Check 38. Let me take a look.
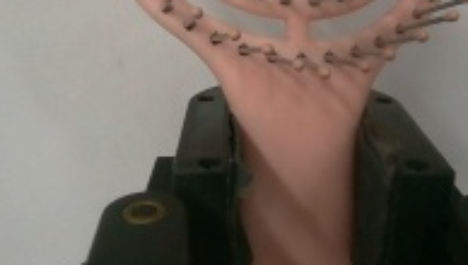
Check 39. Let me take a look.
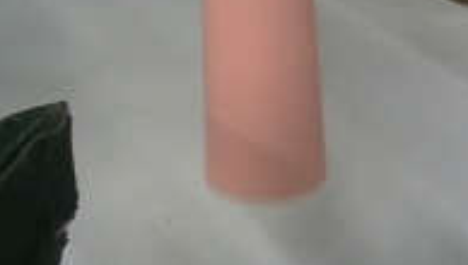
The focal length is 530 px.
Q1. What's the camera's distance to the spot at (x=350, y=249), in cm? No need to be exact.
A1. 19 cm.

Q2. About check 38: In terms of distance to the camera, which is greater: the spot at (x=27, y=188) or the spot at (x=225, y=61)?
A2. The spot at (x=27, y=188).

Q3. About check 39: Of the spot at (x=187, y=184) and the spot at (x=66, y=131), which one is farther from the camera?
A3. The spot at (x=187, y=184).

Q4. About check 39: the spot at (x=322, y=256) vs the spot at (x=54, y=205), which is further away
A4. The spot at (x=322, y=256).

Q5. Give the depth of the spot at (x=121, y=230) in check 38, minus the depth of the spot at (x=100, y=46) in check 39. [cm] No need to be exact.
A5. -22 cm.

